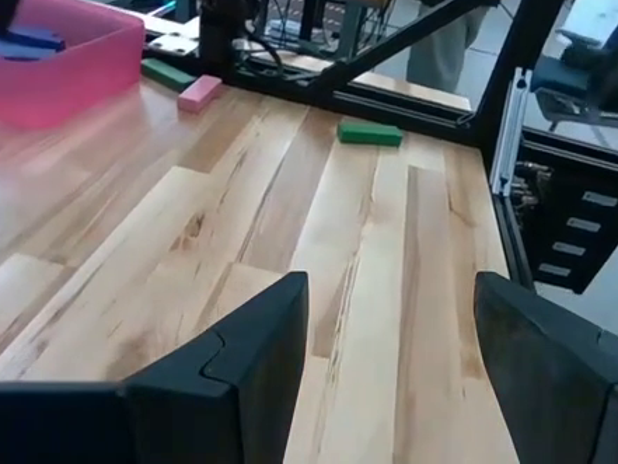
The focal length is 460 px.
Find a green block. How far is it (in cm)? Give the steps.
Location: (366, 133)
Opposite edges: (338, 131), (401, 136)
Span in the image = sqrt((401 - 338)^2 + (136 - 131)^2) = 63 px
True span: about 7.5 cm
Depth = focal length * true span / span in the image = 460 * 7.5 / 63 = 54.8 cm
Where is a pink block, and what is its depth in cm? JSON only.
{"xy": [203, 91], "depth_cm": 52.2}
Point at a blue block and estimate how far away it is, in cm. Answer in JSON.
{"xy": [32, 37], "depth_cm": 51.2}
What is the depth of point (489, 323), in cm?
9.6
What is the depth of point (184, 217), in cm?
36.5
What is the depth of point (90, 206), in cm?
35.1
